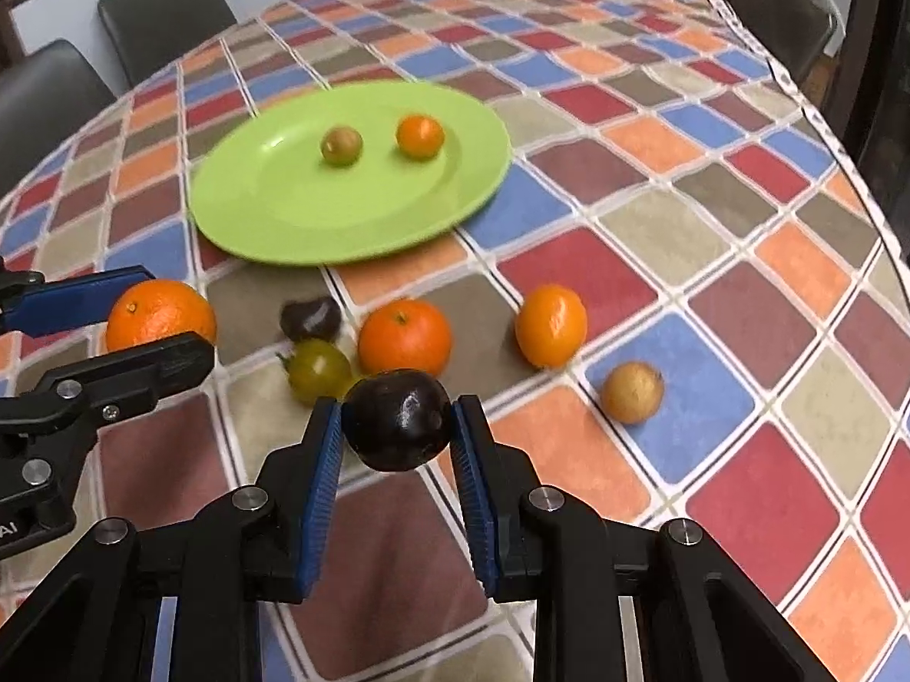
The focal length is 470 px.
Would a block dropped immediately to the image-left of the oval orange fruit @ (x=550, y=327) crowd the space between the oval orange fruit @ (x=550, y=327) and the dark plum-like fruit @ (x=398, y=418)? Yes
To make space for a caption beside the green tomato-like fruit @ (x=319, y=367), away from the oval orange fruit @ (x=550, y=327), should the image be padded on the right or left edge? Left
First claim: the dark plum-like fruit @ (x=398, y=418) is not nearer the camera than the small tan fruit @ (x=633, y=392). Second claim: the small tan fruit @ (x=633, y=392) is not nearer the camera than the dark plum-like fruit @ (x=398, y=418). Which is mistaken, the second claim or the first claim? The first claim
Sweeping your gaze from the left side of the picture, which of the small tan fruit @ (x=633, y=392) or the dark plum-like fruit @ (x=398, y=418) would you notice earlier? The dark plum-like fruit
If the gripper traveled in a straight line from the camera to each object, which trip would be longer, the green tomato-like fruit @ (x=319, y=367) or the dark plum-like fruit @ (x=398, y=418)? The green tomato-like fruit
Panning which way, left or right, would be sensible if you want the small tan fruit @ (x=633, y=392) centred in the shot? Right
